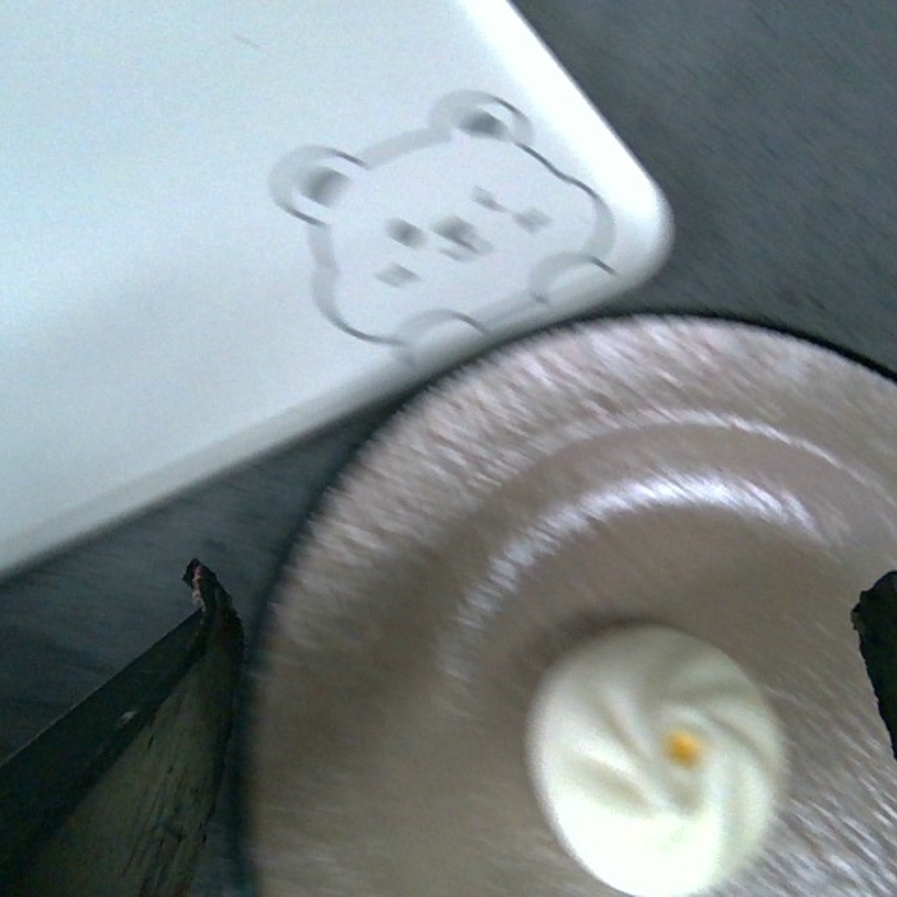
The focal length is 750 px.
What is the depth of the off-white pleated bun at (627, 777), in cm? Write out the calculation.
Actual size ≈ 6.1 cm
Opposite edges: (551, 825), (760, 697)
Apparent size = √((760 - 551)² + (825 - 697)²) = 245 px
Depth = focal length × actual size / apparent size = 750 × 6.1 / 245 = 18.7 cm
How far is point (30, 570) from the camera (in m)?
0.210
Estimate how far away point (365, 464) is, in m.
0.179
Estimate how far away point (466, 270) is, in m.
0.258
